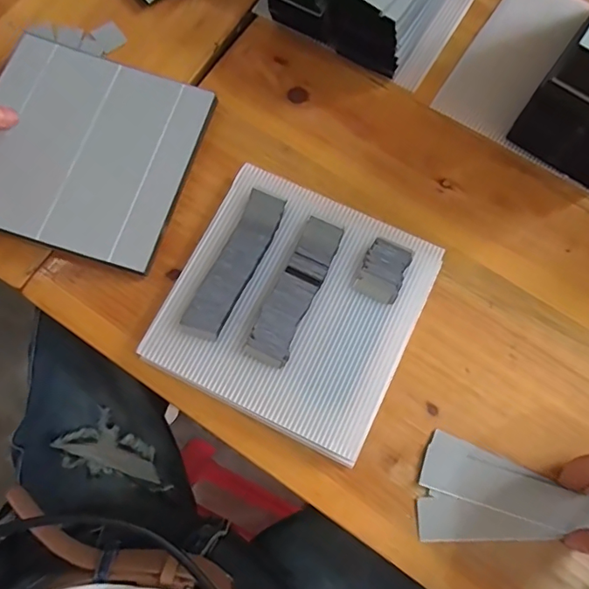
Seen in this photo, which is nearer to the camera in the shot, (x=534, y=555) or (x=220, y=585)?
(x=534, y=555)

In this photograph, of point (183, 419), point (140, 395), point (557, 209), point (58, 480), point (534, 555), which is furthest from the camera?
point (183, 419)

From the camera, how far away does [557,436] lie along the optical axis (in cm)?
33.2

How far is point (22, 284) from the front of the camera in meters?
0.36

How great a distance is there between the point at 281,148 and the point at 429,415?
0.748 feet

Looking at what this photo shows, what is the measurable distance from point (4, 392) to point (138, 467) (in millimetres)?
708

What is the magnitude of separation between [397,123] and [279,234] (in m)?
0.14

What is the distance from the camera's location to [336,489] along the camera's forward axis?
1.069 feet

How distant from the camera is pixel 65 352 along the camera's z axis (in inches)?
23.66

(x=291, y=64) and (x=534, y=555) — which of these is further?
(x=291, y=64)

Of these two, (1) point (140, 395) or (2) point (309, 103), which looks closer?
(2) point (309, 103)

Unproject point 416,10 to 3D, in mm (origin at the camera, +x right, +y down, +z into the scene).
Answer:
(91, -213, 371)

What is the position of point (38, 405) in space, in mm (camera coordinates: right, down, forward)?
(-302, 132, 586)

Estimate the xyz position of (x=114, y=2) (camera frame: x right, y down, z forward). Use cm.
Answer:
(-15.3, -25.0, 42.4)

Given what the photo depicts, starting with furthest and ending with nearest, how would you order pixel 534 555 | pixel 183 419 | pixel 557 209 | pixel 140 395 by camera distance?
1. pixel 183 419
2. pixel 140 395
3. pixel 557 209
4. pixel 534 555

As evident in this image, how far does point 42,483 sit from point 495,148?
1.859 ft

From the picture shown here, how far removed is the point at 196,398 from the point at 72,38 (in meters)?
0.31

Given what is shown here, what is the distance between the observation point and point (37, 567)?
422mm

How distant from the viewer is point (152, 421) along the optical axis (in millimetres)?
622

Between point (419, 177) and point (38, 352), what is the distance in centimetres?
49.2

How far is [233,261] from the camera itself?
0.34 metres

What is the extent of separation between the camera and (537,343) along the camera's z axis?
35.0cm

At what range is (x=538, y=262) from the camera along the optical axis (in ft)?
1.19
